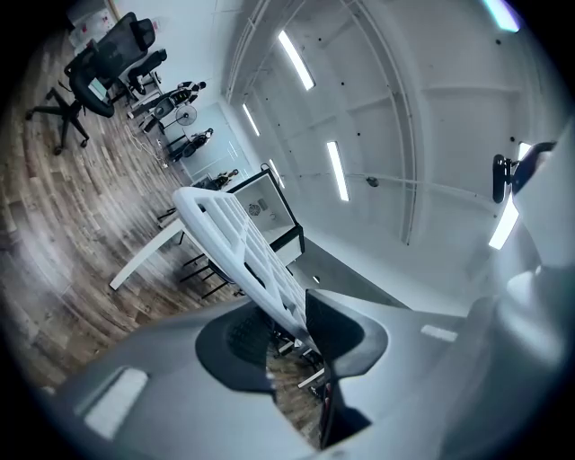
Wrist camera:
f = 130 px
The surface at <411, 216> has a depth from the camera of 1.8 m.
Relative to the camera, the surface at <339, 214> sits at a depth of 3.7 m.
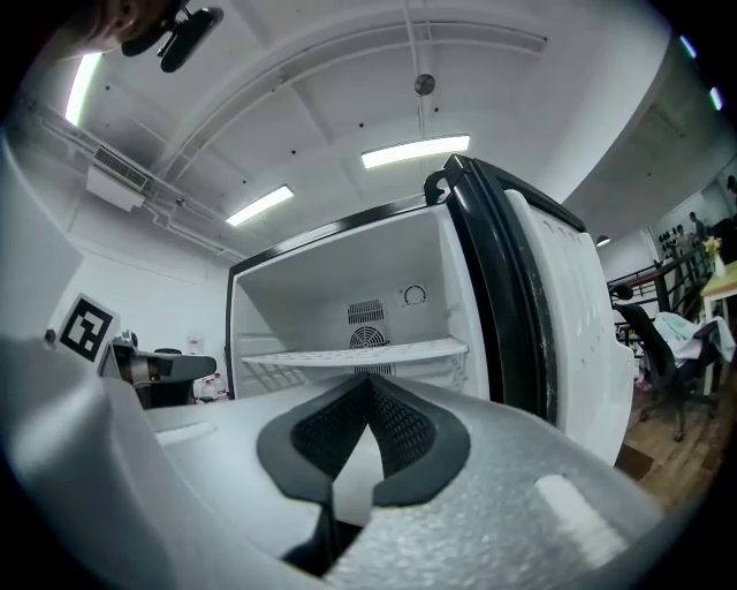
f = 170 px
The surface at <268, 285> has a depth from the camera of 0.3 m.
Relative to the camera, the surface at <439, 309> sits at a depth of 0.3 m.
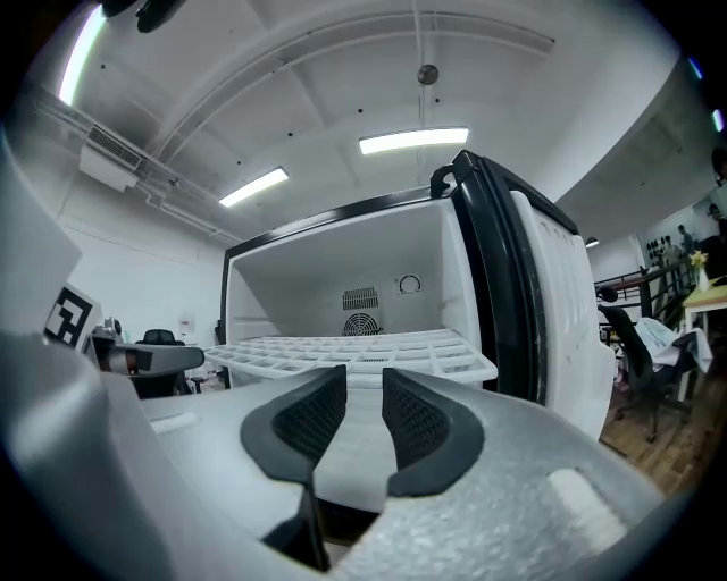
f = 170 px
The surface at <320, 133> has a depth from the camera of 1.6 m.
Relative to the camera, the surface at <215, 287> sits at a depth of 2.7 m.
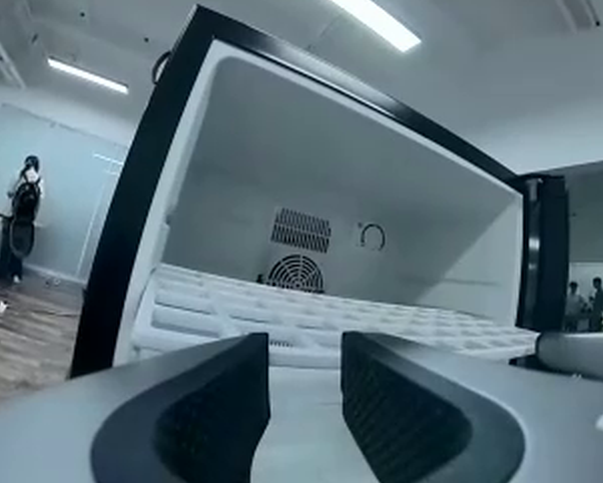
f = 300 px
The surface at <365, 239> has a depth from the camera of 0.5 m.
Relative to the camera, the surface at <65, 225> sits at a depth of 3.2 m.
